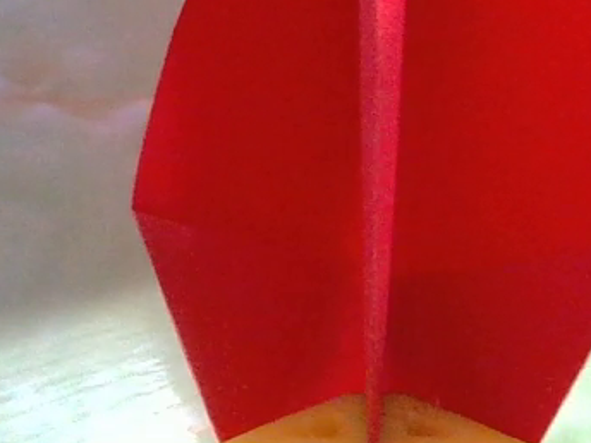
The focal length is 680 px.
How far is pixel (11,109) located from pixel (225,272)? Answer in cm. Answer: 4.7
Find the depth of pixel (11,109). Answer in cm. Answer: 11.6
Judge whether pixel (133,301) lies more than 7 centimetres away from the camera. Yes or no? Answer: yes
From this vantage point, how far off is pixel (339,256)? Answer in cm. Answer: 10.0
How far does pixel (528,50) sit from pixel (339,256)? Answer in cm. Answer: 4.0
what's the real distance pixel (301,299) to pixel (497,36)
Answer in cm. Answer: 4.7
What is the depth value of pixel (497,36)? Answer in cm. Answer: 8.6
What's the z-distance of pixel (301,299) from the camera? Answer in cm. Answer: 10.2
